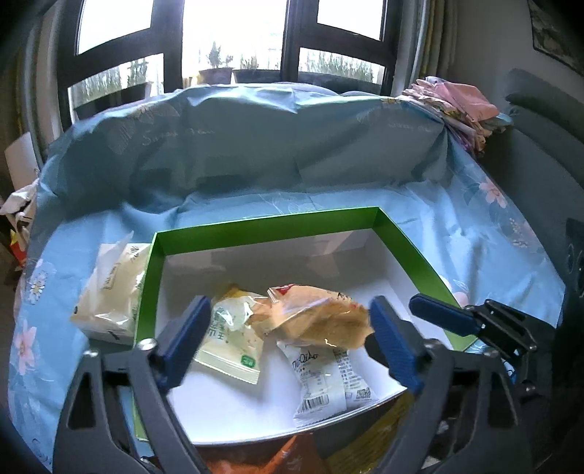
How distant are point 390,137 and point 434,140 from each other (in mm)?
191

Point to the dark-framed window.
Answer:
(234, 44)

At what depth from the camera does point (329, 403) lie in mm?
142

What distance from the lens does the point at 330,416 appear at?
5.53 inches

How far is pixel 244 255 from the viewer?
0.26m

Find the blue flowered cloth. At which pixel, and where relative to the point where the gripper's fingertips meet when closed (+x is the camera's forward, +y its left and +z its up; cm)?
[234,157], offset (28.4, 11.7, 19.7)

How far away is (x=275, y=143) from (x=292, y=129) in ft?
0.15

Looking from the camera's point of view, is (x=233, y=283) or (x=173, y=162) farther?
(x=173, y=162)

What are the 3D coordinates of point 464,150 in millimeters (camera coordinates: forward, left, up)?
(505, -534, 274)

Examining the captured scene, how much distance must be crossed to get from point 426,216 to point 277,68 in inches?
41.58

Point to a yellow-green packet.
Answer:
(228, 332)

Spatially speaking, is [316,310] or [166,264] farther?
[166,264]

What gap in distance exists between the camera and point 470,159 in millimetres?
489

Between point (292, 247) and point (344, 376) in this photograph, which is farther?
point (292, 247)

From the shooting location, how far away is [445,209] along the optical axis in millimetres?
410

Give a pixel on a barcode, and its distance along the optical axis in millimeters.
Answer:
[315, 402], 140 millimeters

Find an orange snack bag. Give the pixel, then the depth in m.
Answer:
[321,321], 0.155 m

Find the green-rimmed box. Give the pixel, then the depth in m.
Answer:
(266, 224), 0.241 m

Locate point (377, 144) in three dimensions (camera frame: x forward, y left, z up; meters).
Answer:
(0.483, -0.205, 0.229)

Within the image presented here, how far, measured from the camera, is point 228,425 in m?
0.13

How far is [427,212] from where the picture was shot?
1.255 feet

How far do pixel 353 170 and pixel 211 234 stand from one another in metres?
0.36

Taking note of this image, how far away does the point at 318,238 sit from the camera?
0.28m
